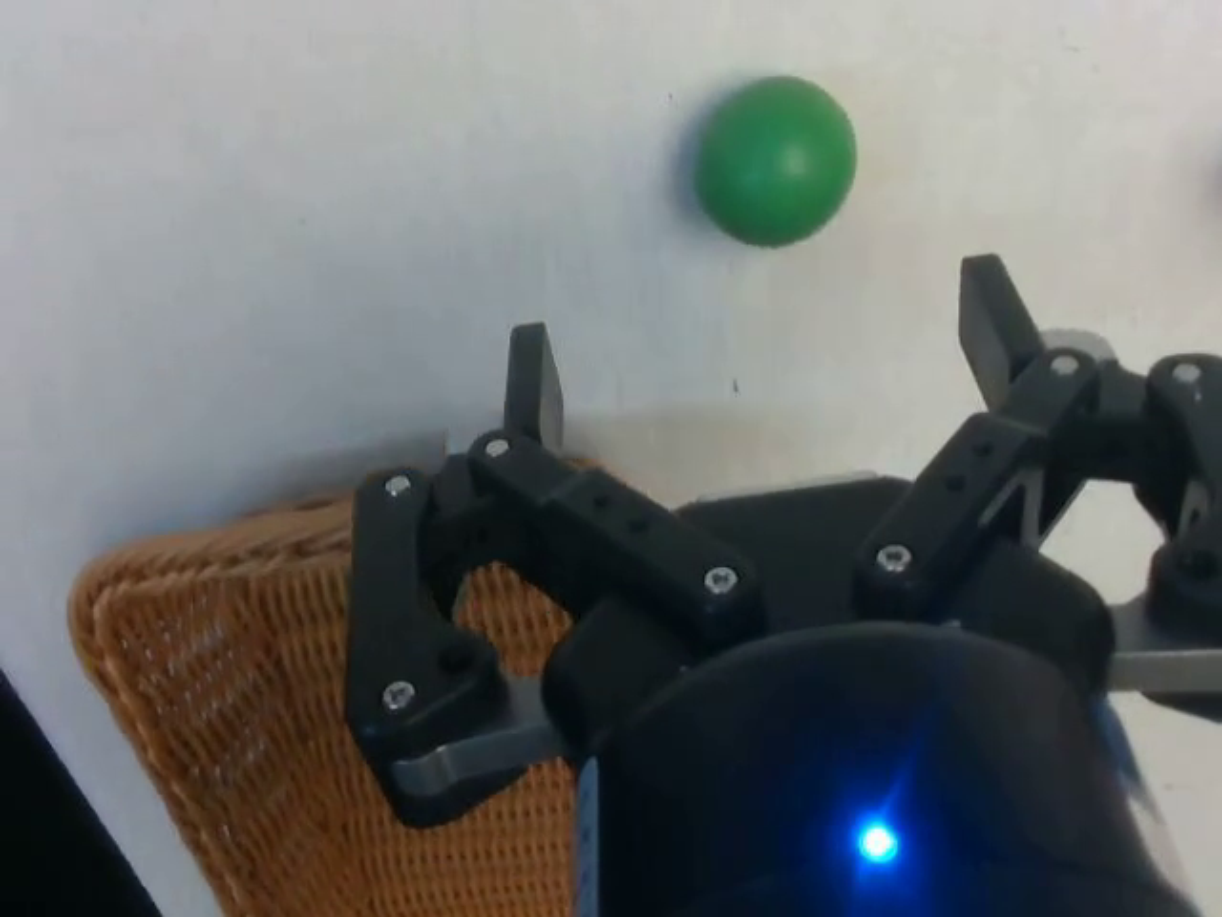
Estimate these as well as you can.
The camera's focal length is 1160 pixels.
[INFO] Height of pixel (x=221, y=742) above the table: 4.4cm
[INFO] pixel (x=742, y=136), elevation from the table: 3.3cm
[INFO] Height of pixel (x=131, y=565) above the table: 5.9cm
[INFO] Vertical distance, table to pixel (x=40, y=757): 0.0cm
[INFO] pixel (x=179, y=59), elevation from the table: 0.0cm
